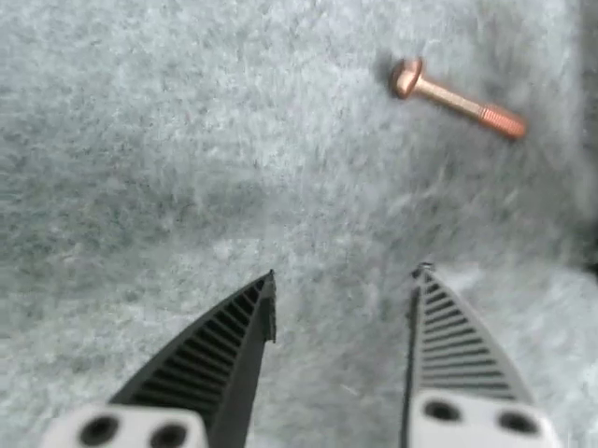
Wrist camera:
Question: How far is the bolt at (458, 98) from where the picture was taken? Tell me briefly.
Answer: The bolt at (458, 98) lies at roughly 20 centimeters from the camera.

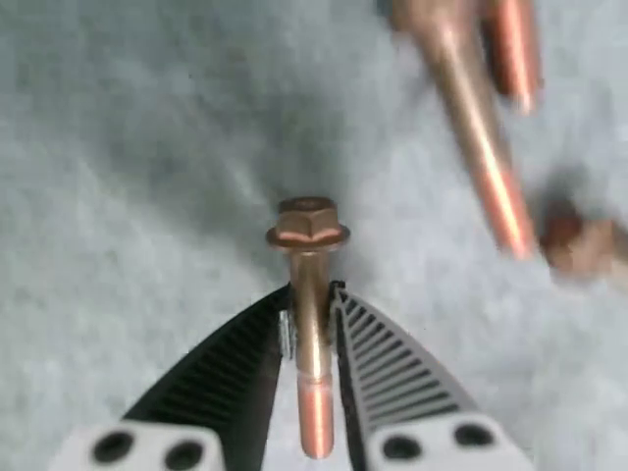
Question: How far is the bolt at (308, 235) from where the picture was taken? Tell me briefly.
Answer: The bolt at (308, 235) lies at roughly 11 centimeters from the camera.

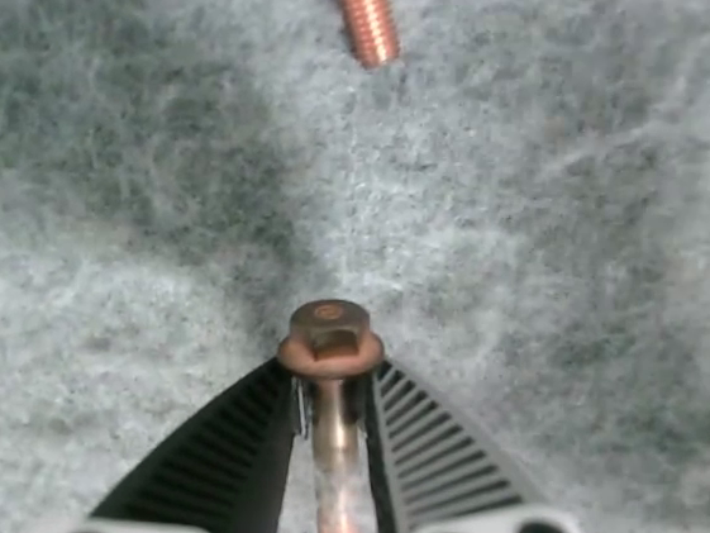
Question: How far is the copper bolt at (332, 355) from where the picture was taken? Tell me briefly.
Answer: The copper bolt at (332, 355) lies at roughly 11 centimeters from the camera.

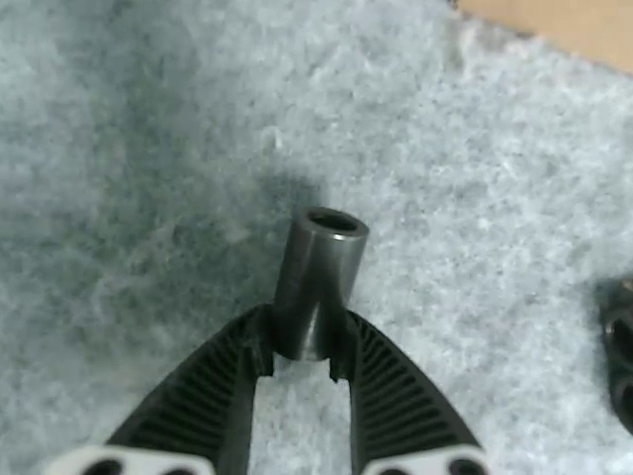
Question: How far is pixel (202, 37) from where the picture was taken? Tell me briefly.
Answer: Pixel (202, 37) lies at roughly 13 centimeters from the camera.

